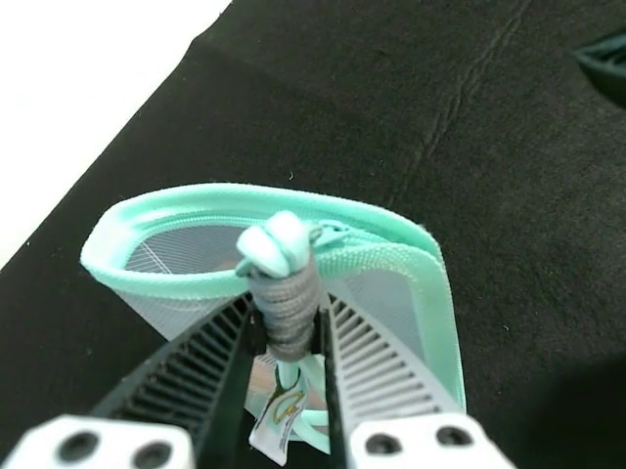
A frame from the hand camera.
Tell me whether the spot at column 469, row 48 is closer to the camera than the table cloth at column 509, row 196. no
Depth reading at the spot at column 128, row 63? roughly 47.5 centimeters
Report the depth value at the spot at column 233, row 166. roughly 39.7 centimeters
